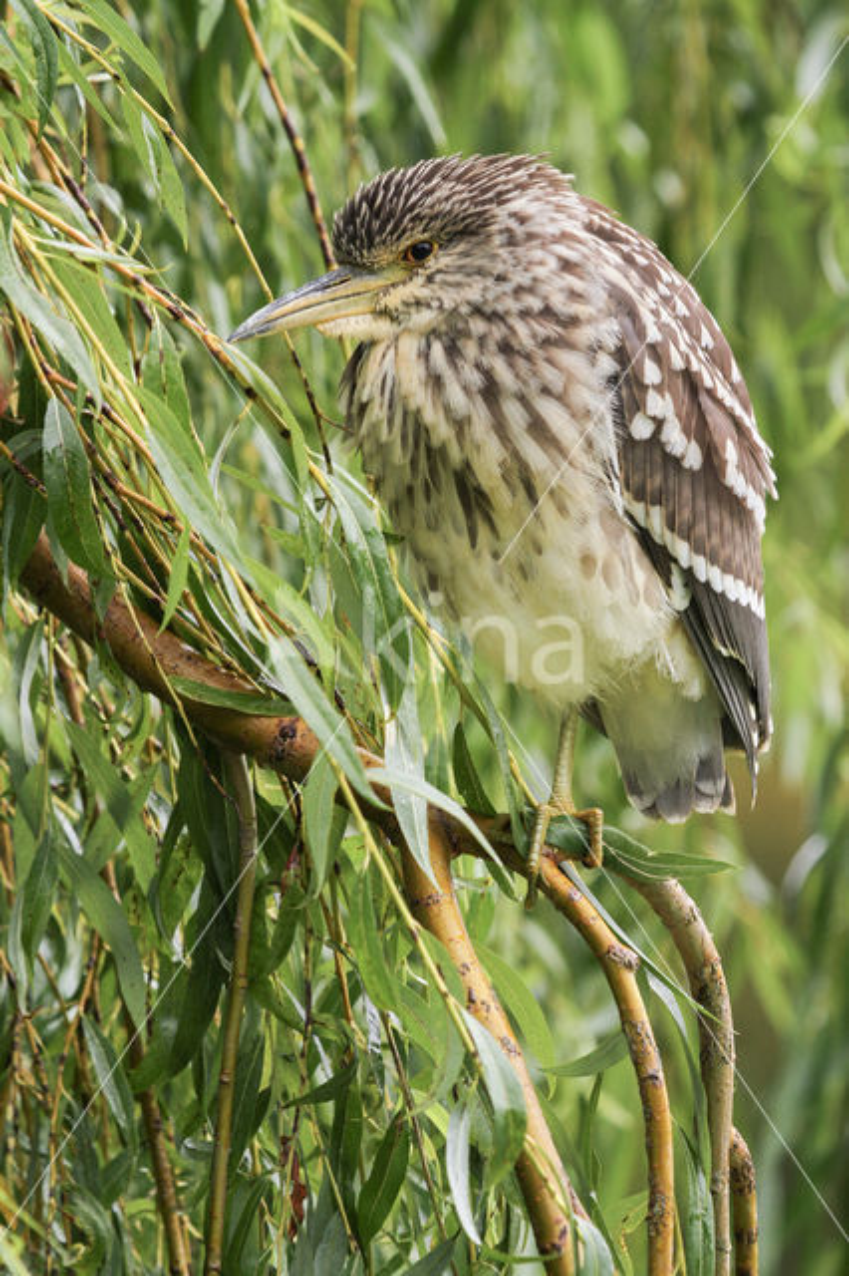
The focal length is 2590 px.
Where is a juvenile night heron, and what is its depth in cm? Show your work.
Location: (561, 461)
Opposite edges: (411, 168), (728, 808)
Apparent size = sqrt((728 - 411)^2 + (808 - 168)^2) = 714 px
Actual size: about 34.0 cm
Distance from the camera = focal length * actual size / apparent size = 2590 * 34.0 / 714 = 123.3 cm
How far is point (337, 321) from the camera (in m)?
1.215
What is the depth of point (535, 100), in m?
1.575
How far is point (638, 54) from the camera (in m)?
1.632
